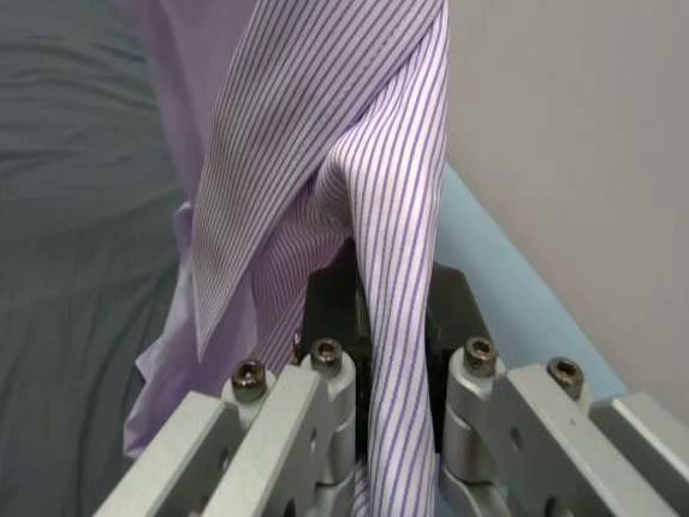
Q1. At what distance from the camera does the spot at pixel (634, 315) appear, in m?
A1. 0.572m

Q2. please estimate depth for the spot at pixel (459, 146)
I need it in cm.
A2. 72.8cm

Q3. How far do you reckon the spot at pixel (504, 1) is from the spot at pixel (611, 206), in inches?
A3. 11.3in

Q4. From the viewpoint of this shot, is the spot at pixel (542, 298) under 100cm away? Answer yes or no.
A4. yes

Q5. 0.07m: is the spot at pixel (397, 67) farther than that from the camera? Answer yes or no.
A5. yes

